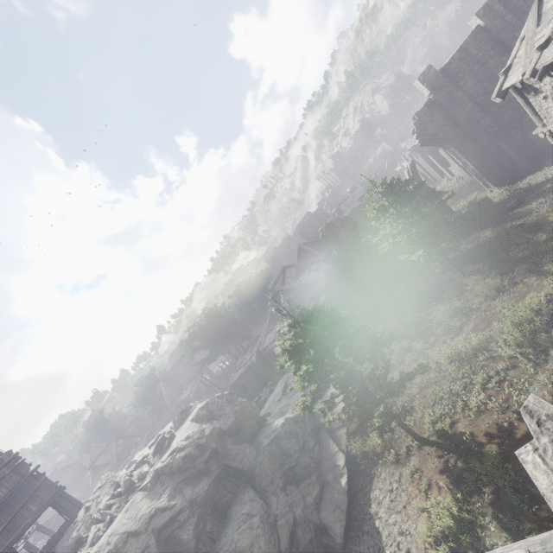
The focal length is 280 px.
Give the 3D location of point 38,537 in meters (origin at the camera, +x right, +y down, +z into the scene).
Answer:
(-29.68, 32.48, 34.47)

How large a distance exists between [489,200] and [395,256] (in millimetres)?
10144

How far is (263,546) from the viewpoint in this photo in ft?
32.7

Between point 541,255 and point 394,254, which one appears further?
point 394,254

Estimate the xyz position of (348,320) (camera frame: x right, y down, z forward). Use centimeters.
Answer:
(272, 168, 1043)

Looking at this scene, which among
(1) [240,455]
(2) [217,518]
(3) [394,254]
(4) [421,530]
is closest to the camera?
(4) [421,530]

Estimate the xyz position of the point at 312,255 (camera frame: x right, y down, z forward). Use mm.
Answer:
(4956, -2926, 38219)

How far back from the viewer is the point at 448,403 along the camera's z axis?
11.4 metres

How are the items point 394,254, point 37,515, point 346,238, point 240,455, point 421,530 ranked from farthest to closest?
point 394,254 → point 346,238 → point 37,515 → point 240,455 → point 421,530

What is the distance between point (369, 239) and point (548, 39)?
2557cm

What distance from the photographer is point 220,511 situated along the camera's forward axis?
12023 mm

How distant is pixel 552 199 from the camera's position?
16781 mm

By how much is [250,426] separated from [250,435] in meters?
0.58

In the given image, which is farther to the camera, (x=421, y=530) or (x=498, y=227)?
(x=498, y=227)

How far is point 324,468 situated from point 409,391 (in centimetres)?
546

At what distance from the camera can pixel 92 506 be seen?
15.5 meters

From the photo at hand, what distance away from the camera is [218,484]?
12562mm

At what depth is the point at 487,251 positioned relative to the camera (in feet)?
58.5

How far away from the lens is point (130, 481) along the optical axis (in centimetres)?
1352

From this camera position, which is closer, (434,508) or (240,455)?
(434,508)

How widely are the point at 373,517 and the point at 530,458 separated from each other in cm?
972

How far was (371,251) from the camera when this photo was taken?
30.7m

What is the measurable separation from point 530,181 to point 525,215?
4.94m
